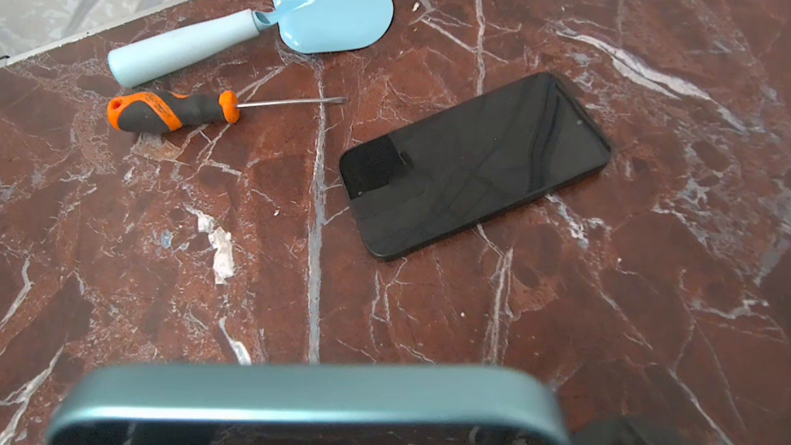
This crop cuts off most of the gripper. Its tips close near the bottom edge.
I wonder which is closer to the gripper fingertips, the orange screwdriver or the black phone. the black phone
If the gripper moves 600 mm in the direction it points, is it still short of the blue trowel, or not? no
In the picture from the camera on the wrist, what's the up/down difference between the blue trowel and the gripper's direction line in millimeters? 48 mm up
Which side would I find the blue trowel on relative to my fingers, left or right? left
